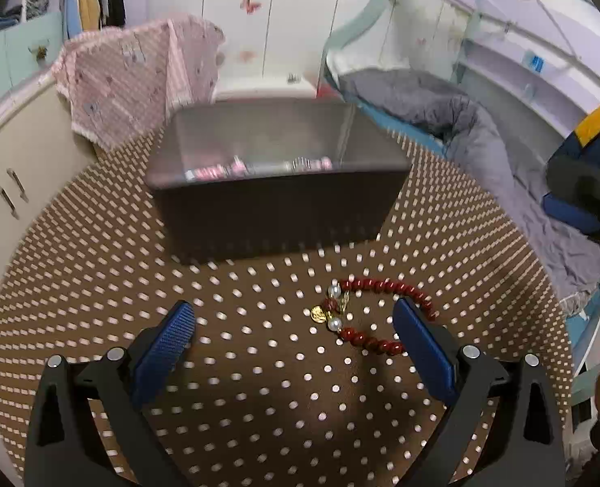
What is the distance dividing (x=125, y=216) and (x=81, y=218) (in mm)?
49

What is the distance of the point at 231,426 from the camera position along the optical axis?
0.316ft

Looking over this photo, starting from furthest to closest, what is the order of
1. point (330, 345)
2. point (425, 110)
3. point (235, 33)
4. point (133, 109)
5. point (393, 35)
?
point (393, 35) → point (235, 33) → point (425, 110) → point (133, 109) → point (330, 345)

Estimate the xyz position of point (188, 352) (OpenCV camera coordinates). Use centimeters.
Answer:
(-5.9, 5.9, 11.6)

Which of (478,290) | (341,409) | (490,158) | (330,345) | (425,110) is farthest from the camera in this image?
(425,110)

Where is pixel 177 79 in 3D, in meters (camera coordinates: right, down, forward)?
(-0.396, -0.527, 0.615)

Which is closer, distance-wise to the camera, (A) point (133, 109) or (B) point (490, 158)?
(B) point (490, 158)

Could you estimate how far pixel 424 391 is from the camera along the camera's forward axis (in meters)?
0.115

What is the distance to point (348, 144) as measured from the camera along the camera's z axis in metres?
0.197

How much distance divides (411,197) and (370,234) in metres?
0.081

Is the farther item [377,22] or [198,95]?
[377,22]

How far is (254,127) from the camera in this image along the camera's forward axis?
0.177 metres

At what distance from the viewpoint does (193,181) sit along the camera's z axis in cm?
10.0

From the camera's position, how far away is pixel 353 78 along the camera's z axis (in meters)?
1.122

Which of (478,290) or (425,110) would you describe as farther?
(425,110)

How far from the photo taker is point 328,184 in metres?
0.122

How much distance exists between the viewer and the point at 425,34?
1153 millimetres

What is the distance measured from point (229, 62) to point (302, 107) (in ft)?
4.872

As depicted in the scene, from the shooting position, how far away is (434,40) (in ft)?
3.884

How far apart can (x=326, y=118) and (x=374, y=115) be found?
39.18 inches

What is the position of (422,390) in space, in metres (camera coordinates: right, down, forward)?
(0.072, 0.087, 0.116)

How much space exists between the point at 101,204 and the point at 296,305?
18.5 cm

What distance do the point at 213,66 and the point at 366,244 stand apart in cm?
131.1
